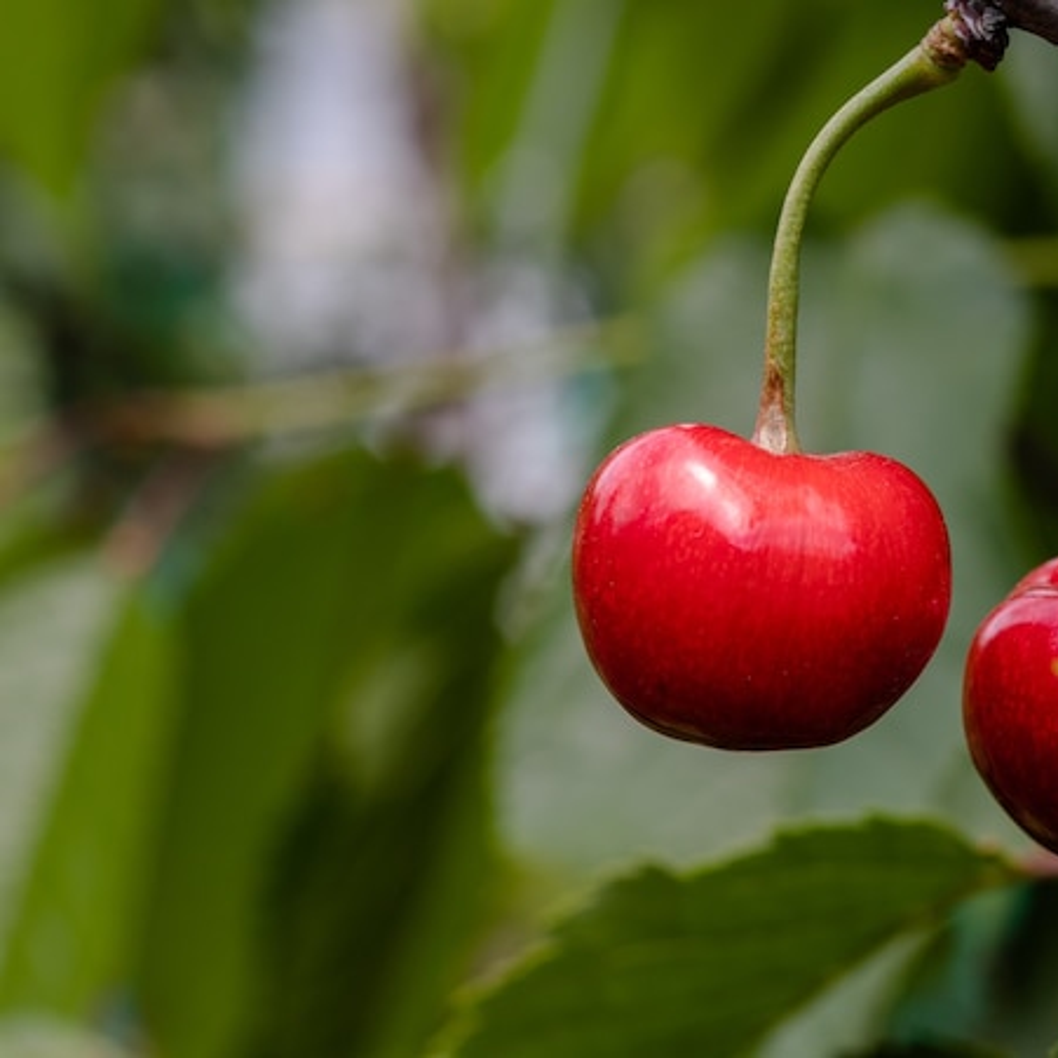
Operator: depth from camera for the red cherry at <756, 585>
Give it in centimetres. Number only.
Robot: 17.7
